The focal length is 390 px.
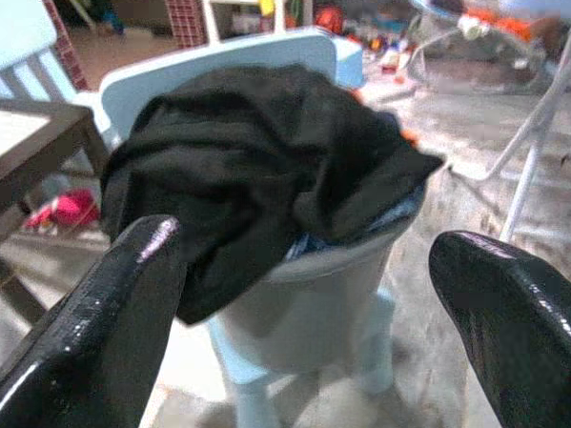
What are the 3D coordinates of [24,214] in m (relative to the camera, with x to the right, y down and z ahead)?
(-0.869, 0.000, 1.299)

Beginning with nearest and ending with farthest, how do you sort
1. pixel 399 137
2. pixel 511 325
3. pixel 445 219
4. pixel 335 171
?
pixel 511 325, pixel 335 171, pixel 399 137, pixel 445 219

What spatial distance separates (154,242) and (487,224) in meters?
1.242

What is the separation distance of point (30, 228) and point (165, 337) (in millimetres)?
1409

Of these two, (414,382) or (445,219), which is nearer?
(414,382)

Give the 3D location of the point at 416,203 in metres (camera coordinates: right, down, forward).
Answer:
(0.119, -0.009, 0.353)

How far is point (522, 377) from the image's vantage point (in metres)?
0.068

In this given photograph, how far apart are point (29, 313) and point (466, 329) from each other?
102.0cm

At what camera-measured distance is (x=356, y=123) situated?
0.376m

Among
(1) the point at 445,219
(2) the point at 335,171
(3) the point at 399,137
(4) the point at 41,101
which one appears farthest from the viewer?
(1) the point at 445,219

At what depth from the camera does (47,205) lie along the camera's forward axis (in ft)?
4.043

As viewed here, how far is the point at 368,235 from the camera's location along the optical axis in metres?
0.339

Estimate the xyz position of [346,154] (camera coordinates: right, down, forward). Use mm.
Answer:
(56, -54, 356)

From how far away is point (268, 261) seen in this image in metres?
0.327

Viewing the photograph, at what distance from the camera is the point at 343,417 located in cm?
79.7

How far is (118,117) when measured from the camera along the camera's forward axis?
1.784ft

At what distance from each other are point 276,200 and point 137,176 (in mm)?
120

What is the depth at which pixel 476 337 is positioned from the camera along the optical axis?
0.083m

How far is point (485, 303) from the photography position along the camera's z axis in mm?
79

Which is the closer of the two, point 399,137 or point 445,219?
point 399,137

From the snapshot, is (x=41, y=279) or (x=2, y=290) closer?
(x=2, y=290)

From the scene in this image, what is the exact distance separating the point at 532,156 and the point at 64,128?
1066 mm

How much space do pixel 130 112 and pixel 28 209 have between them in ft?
3.206
